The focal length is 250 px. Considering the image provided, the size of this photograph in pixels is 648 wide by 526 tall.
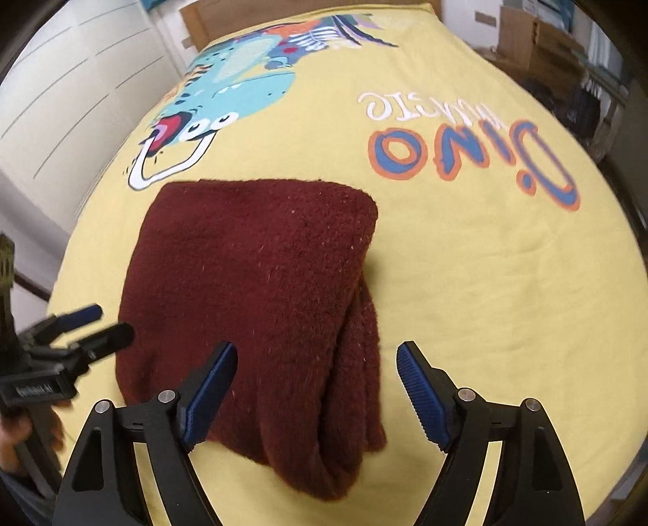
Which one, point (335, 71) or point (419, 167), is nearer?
point (419, 167)

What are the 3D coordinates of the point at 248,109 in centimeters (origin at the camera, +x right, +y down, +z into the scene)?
(-14.2, -33.5, 40.7)

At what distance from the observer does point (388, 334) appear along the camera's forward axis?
194mm

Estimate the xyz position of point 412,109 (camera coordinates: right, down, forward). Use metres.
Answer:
(0.147, -0.264, 0.313)

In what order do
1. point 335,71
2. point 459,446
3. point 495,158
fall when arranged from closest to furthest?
point 459,446 → point 495,158 → point 335,71

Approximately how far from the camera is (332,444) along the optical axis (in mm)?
141

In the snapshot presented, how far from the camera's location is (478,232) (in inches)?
8.22

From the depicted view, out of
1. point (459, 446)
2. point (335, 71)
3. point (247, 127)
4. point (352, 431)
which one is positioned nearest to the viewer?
point (459, 446)

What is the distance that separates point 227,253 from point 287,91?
1.404ft

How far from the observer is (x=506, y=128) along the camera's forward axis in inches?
10.88

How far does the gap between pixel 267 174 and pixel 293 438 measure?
286mm

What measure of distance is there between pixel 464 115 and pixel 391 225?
0.284 meters

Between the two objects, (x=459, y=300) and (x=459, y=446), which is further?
(x=459, y=300)

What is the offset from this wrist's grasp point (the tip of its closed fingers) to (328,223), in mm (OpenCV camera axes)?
(5, -73, 45)

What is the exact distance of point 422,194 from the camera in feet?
0.781

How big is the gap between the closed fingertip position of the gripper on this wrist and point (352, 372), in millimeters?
45

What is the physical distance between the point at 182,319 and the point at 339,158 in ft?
0.809

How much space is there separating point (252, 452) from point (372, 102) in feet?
1.572

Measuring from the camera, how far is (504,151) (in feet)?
0.811

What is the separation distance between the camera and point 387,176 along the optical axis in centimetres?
25.6

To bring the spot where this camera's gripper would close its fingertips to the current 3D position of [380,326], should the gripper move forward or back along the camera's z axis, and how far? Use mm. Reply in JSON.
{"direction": "forward", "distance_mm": 69}

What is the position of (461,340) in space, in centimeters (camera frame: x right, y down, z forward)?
(11.6, 5.3, 17.8)

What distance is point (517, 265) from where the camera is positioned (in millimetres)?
187

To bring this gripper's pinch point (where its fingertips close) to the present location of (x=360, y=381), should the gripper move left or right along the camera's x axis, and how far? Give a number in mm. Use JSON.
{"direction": "right", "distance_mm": 26}

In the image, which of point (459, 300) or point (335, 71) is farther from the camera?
point (335, 71)

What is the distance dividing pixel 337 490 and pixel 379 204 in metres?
0.260

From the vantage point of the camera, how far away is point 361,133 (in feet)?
0.980
